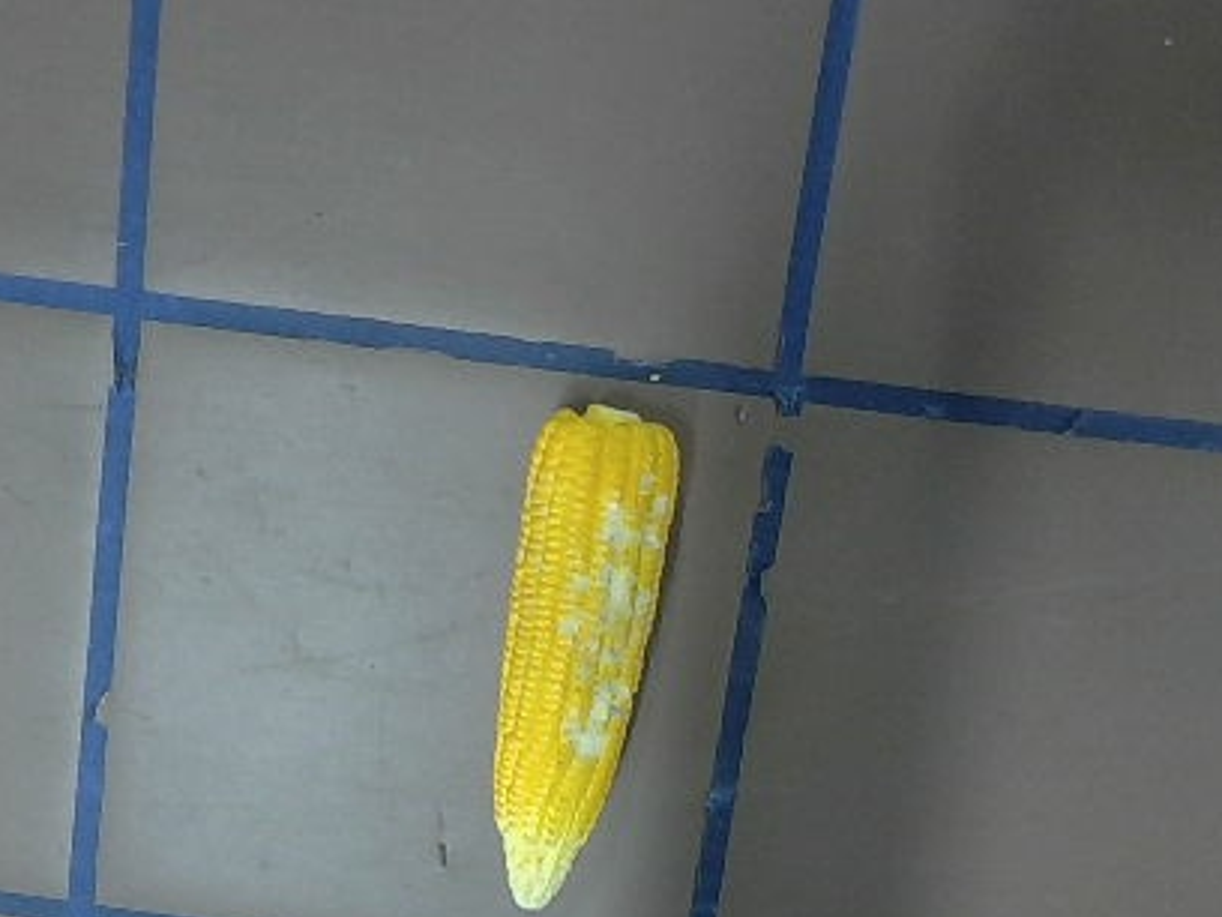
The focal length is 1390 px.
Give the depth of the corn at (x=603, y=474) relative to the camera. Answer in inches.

18.2 in

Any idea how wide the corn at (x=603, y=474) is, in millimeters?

46 mm

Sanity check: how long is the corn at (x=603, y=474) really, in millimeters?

183 mm

